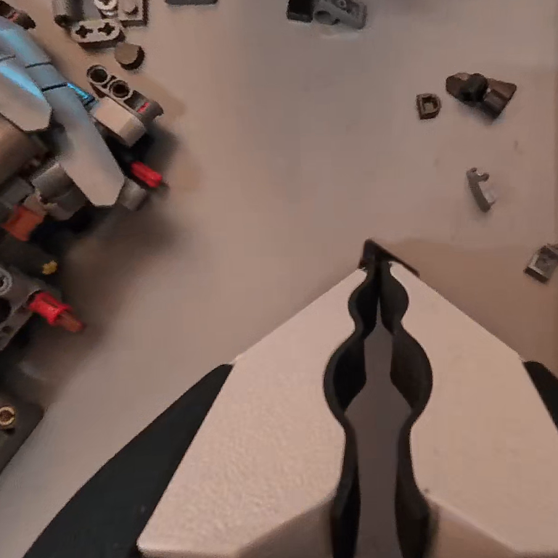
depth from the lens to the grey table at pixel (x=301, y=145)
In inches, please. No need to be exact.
roughly 7 in
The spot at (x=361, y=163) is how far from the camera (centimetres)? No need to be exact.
roughly 17 cm
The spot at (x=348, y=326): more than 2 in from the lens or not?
yep
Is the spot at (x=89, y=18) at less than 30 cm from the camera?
yep
